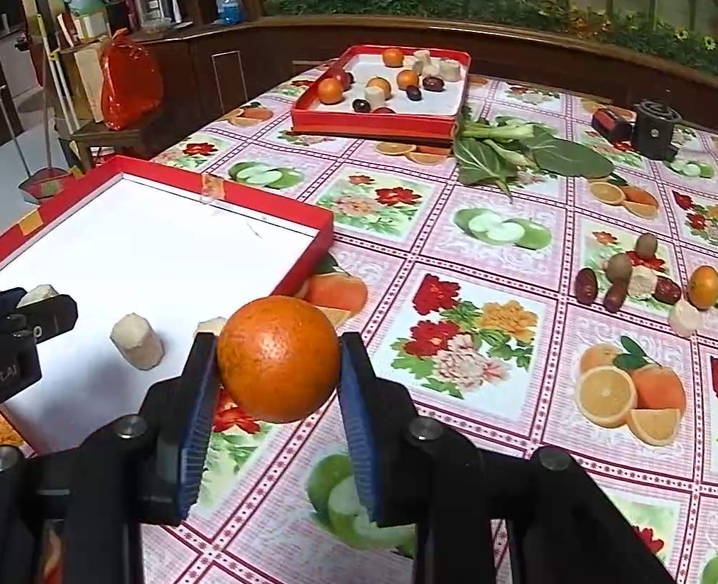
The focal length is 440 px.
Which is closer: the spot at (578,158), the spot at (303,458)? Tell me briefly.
It looks like the spot at (303,458) is nearer.
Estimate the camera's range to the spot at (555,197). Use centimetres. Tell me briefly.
The spot at (555,197) sits about 39.1 cm away.
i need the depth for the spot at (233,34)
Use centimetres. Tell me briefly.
It's 127.7 cm away.
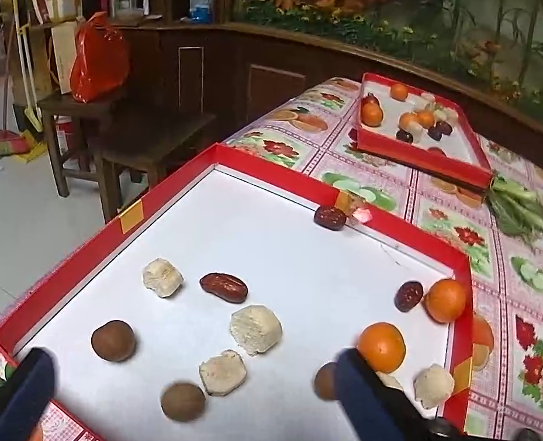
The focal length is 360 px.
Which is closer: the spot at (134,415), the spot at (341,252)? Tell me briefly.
It looks like the spot at (134,415) is nearer.
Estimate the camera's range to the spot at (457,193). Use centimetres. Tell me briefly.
The spot at (457,193) sits about 43.7 cm away.
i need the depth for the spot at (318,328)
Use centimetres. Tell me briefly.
It's 23.2 cm away.
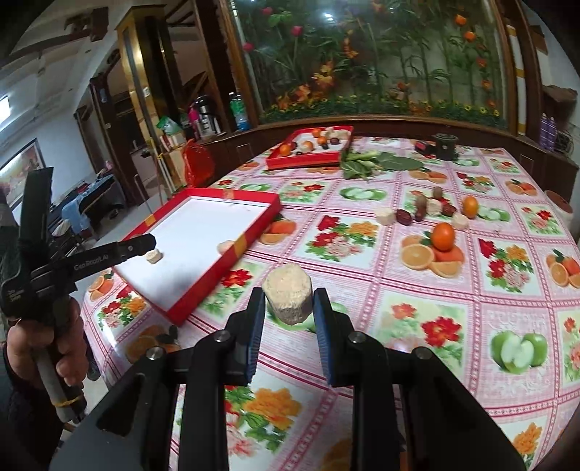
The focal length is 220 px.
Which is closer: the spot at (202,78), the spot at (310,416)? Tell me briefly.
It looks like the spot at (310,416) is nearer.
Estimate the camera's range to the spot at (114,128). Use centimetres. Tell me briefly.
The spot at (114,128) sits about 247.3 cm away.
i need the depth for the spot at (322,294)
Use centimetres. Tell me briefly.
It's 10.9 cm away.
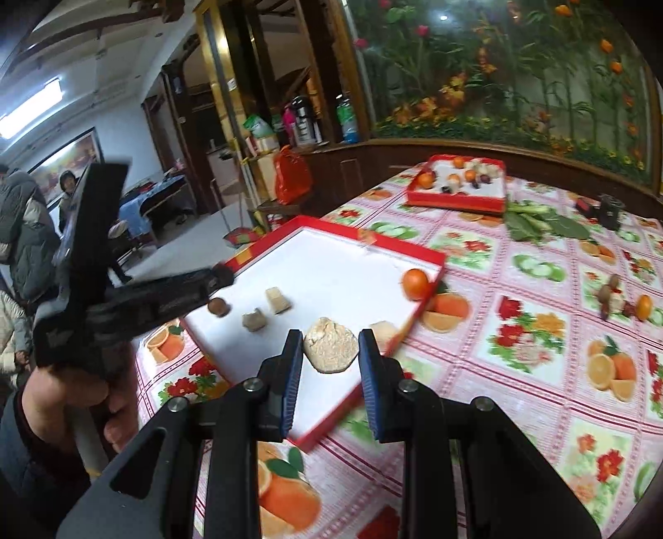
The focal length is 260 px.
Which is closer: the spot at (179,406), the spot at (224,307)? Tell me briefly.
It looks like the spot at (179,406) is nearer.
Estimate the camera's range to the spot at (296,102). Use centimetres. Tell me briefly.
The spot at (296,102) sits about 157.5 cm away.
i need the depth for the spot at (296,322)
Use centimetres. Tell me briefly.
It's 27.5 cm away.
